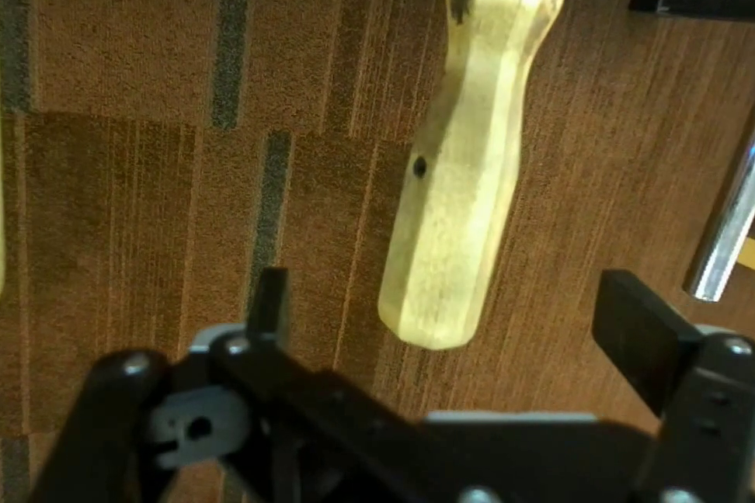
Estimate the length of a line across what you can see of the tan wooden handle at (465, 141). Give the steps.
True size ~ 3.3 cm
Edges: (417, 129), (520, 156)
Apparent size = sqrt((520 - 417)**2 + (156 - 129)**2) = 106 px
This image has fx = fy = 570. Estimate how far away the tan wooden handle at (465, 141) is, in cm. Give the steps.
Depth = focal length * true size / apparent size = 570 * 3.3 / 106 = 17.7 cm
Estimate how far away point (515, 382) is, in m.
1.336
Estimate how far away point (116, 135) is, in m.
0.890
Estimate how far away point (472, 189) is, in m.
0.173
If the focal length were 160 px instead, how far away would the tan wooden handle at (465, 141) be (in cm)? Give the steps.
Depth = focal length * true size / apparent size = 160 * 3.3 / 106 = 5.0 cm
